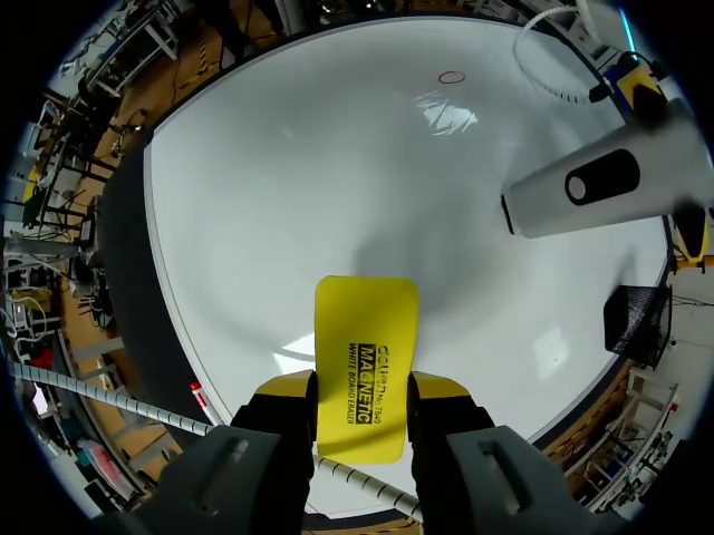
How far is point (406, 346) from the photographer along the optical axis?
10.4 centimetres

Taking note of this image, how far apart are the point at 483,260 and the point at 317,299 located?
143 mm

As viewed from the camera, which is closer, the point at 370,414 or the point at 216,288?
the point at 370,414

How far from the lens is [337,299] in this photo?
105mm

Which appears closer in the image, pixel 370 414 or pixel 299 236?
pixel 370 414

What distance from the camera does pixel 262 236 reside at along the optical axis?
18.1 cm

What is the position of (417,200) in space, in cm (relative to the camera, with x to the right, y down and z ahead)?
(4.4, -5.8, 17.9)

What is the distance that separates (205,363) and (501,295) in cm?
28.4

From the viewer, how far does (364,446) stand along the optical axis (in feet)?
0.334

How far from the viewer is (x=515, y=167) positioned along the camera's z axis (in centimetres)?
17.7

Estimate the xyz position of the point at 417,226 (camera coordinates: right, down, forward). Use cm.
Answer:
(4.3, -3.6, 17.9)

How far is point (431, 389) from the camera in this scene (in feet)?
0.289

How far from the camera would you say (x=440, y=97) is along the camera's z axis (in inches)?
7.04

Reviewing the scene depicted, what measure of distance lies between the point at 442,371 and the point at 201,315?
0.224 metres

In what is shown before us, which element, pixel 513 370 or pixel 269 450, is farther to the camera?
pixel 513 370

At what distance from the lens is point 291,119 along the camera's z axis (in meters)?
0.182

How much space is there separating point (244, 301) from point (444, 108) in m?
0.258

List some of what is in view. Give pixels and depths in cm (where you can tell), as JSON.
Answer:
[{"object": "eraser", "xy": [367, 362], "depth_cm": 10.3}, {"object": "probe", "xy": [597, 184]}]
